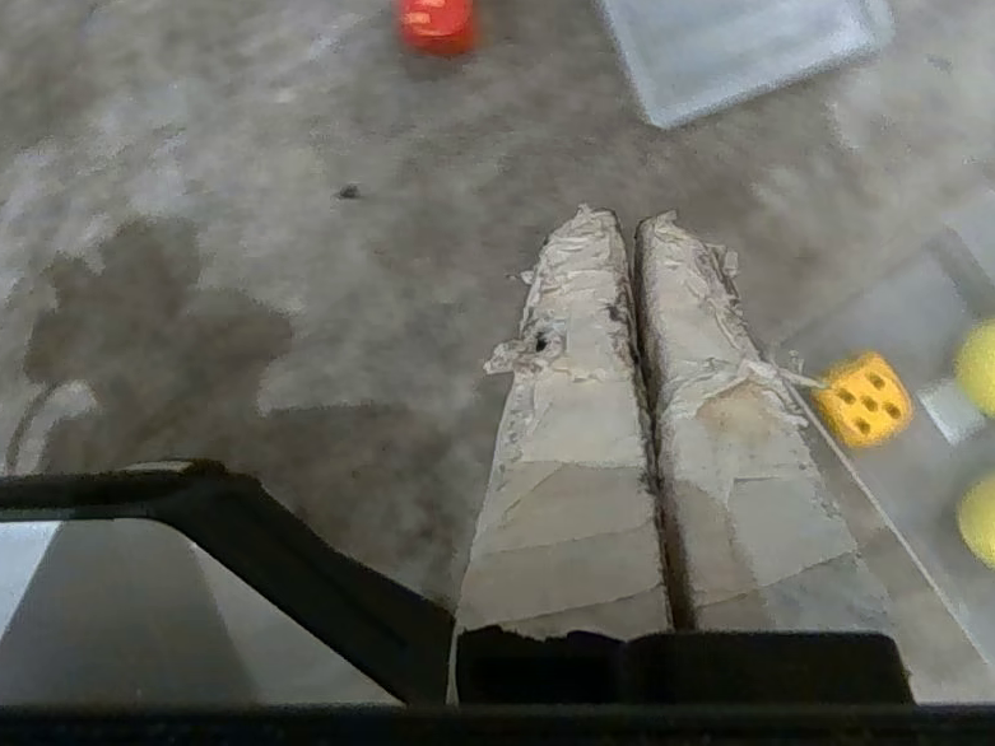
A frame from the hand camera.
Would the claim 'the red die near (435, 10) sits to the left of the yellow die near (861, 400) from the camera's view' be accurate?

Yes

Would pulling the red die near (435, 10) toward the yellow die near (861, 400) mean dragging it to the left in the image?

No

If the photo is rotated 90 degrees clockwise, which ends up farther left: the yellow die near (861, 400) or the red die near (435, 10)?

The yellow die

